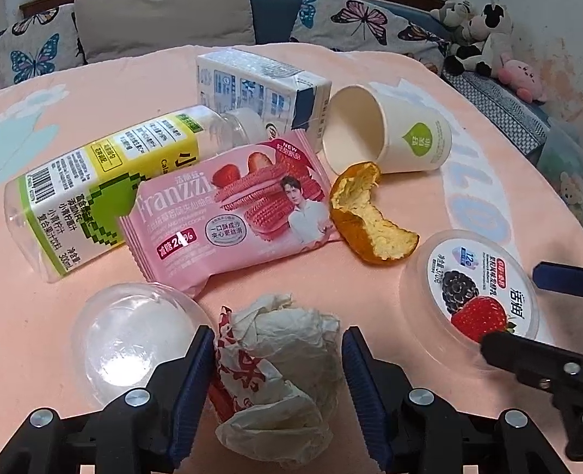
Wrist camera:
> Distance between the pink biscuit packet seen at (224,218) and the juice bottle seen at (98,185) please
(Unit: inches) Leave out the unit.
2.6
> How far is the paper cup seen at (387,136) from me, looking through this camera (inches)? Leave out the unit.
7.7
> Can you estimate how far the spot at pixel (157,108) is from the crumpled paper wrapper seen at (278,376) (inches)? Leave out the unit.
11.8
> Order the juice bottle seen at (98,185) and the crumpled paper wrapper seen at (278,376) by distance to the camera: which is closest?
crumpled paper wrapper
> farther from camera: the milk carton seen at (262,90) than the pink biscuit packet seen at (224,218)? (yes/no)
yes
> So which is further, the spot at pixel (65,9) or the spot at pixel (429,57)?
spot at pixel (429,57)
